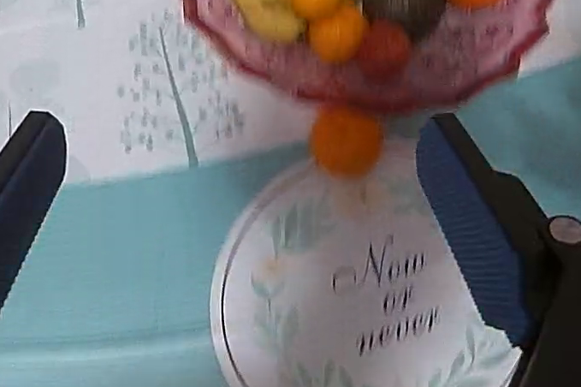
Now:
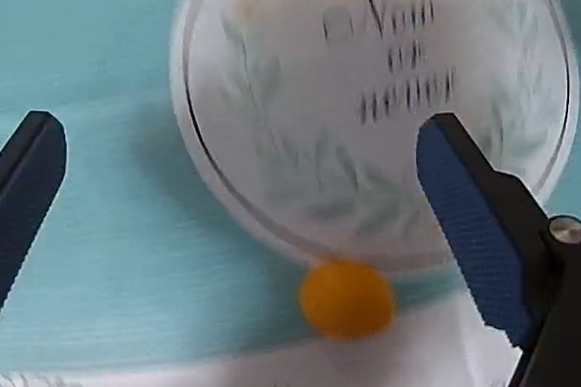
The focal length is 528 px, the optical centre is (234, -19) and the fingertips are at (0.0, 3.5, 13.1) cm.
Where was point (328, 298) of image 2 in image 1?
out of view
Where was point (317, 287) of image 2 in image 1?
out of view
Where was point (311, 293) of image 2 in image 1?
out of view
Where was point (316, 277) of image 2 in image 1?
out of view
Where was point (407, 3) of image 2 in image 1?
[402, 256]
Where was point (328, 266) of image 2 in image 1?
out of view
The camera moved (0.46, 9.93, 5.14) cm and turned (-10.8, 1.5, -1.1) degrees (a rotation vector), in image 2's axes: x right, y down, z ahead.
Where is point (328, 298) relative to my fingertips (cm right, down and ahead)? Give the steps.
Match in image 1: out of view, so can't triangulate
Depth by eye ≈ 16.1 cm
Right of the camera ≈ 3.3 cm
Down from the camera ≈ 11.2 cm
Offset = (right, down, depth) - fingertips = (3.3, 11.2, 16.1) - (0.0, 3.5, 13.1) = (3.3, 7.7, 3.0) cm
Between the fingers? no
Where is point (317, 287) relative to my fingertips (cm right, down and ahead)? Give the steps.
Match in image 1: out of view, so can't triangulate
Depth by eye ≈ 16.6 cm
Right of the camera ≈ 3.0 cm
Down from the camera ≈ 11.1 cm
Offset = (right, down, depth) - fingertips = (3.0, 11.1, 16.6) - (0.0, 3.5, 13.1) = (3.0, 7.6, 3.5) cm
Between the fingers? no
